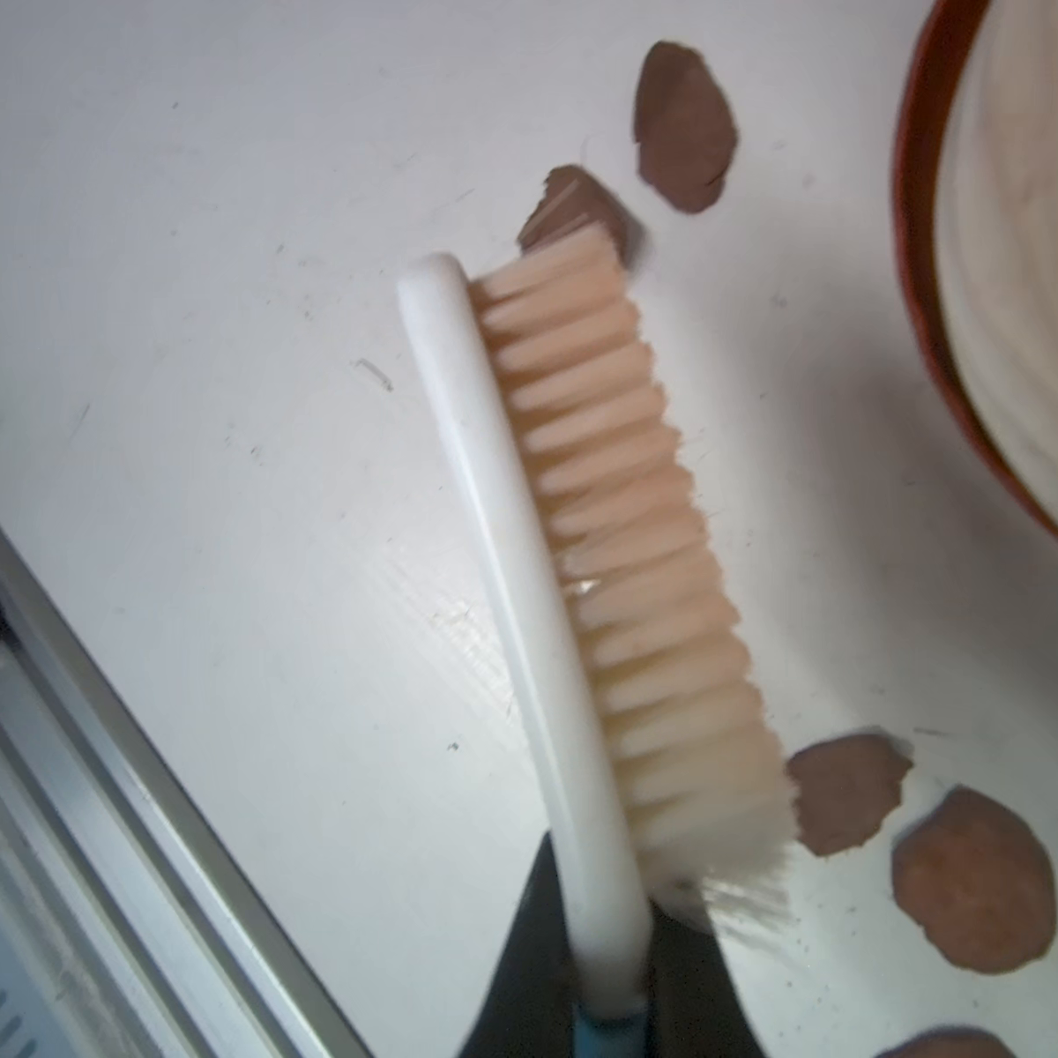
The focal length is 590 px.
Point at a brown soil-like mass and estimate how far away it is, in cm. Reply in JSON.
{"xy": [972, 865], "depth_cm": 16.4}
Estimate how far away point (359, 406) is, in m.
0.210
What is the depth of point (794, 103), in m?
0.179
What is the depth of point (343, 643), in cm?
20.9
